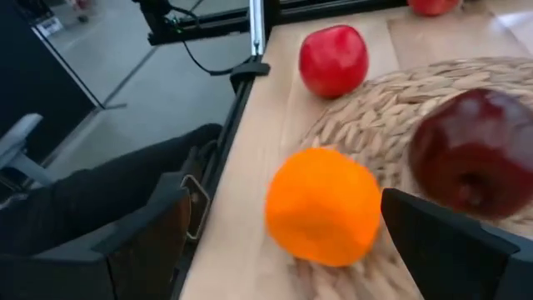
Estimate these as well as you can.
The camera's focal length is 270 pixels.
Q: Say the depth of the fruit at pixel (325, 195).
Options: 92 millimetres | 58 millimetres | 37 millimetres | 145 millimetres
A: 145 millimetres
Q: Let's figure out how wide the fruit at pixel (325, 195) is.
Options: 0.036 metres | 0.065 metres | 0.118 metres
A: 0.065 metres
